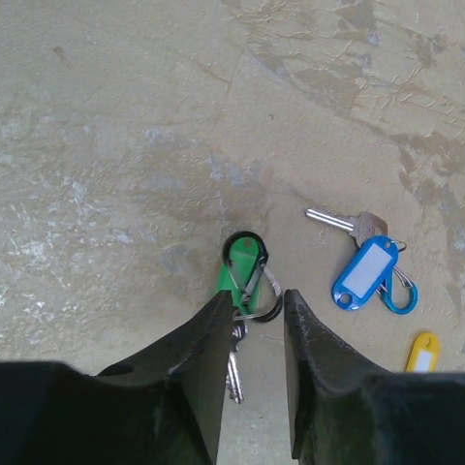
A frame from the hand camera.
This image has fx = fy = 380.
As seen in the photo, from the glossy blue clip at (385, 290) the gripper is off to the left.
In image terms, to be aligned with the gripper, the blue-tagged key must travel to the left.
